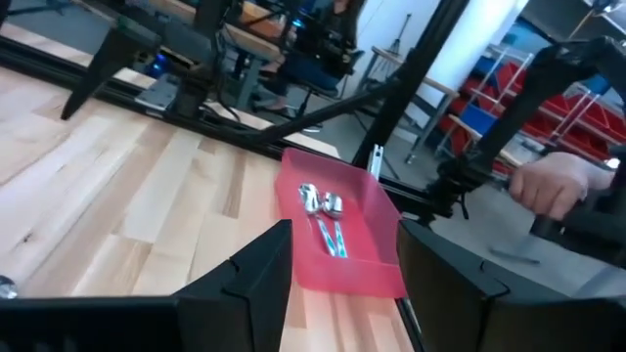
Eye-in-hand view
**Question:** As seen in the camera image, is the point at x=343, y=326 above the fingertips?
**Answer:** no

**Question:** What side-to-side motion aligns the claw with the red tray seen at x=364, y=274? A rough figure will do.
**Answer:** 5 centimeters to the right

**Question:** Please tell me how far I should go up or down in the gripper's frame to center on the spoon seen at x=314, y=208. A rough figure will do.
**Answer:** 17 centimeters down

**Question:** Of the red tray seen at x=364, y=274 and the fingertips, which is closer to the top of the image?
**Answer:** the fingertips

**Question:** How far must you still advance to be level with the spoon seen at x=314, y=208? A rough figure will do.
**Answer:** about 38 centimeters

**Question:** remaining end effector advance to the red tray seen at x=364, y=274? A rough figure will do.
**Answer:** about 23 centimeters

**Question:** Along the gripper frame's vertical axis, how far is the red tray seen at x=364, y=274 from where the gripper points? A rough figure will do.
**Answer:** 19 centimeters down

